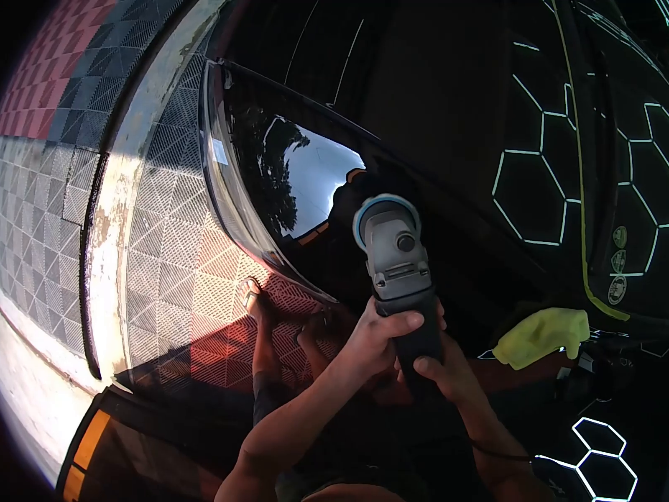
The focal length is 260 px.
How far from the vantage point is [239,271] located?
107.6cm

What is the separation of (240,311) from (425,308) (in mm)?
1027

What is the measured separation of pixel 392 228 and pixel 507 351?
0.379m

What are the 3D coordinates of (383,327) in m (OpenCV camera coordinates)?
(0.048, 0.077, 0.248)

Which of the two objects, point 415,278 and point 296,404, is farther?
point 296,404

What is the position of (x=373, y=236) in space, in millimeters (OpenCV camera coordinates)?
(39, -14, 252)

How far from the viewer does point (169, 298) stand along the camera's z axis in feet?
3.426

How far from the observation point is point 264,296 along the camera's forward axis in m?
1.090

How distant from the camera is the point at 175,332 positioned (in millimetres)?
1065

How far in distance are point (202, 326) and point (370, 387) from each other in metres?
0.842

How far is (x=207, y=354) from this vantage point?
1.114m

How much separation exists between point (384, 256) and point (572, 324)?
0.394m

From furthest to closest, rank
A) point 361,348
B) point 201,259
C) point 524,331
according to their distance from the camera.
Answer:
1. point 201,259
2. point 524,331
3. point 361,348

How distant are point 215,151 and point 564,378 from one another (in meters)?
3.874

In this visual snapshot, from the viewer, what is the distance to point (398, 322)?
0.238 meters

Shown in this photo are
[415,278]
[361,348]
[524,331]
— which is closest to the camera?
[415,278]

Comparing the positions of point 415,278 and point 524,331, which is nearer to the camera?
point 415,278

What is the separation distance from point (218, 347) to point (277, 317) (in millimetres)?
359

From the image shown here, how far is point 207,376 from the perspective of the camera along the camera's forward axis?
1112mm

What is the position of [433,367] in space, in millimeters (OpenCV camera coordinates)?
(106, 131, 249)

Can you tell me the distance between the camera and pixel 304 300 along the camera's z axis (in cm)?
112.5

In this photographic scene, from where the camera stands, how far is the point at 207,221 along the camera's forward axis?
102.1cm

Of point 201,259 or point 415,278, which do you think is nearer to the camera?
point 415,278
